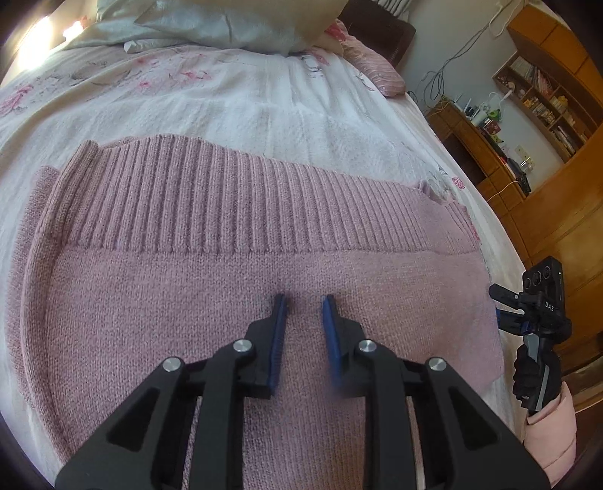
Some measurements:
Can you tell how far the pink knitted sweater at pixel (234, 264) is from the camera? No need to be exact.
=> The pink knitted sweater at pixel (234, 264) appears at a camera distance of 112 mm.
Depth to the floral bedspread at pixel (264, 106), please. No need to be exact.
=> As far as I can tell, the floral bedspread at pixel (264, 106) is 222 mm from the camera.
Which is farther away in this picture, the spot at pixel (137, 126) or the spot at pixel (139, 233)?
=> For the spot at pixel (137, 126) versus the spot at pixel (139, 233), the deeper object is the spot at pixel (137, 126).
Which is farther away in this picture, the spot at pixel (488, 183) or the spot at pixel (244, 342)?
=> In terms of distance to the camera, between the spot at pixel (488, 183) and the spot at pixel (244, 342) the larger belongs to the spot at pixel (488, 183).
